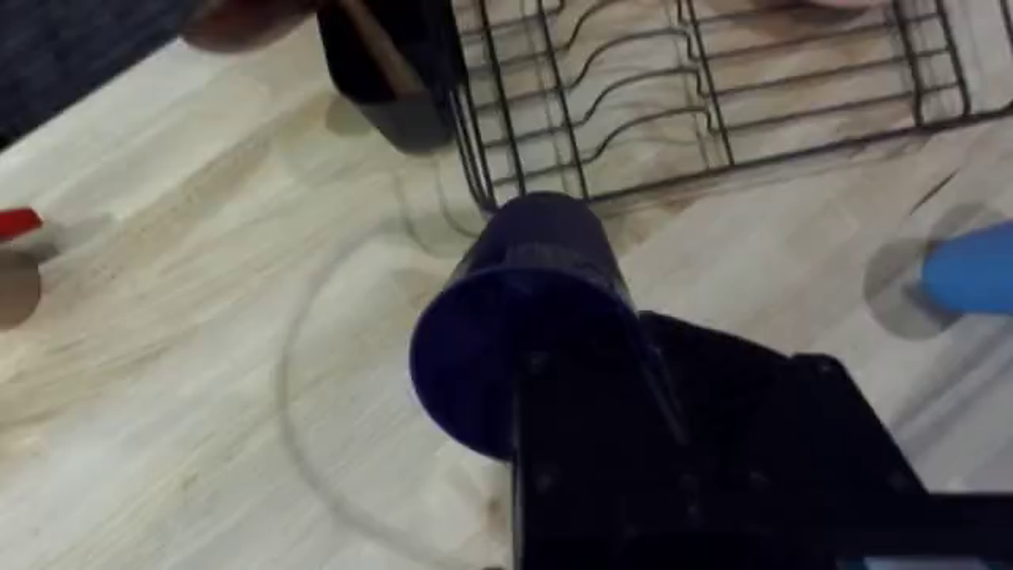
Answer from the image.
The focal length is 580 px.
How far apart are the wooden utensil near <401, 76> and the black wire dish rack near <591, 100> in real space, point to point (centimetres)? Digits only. 15.8
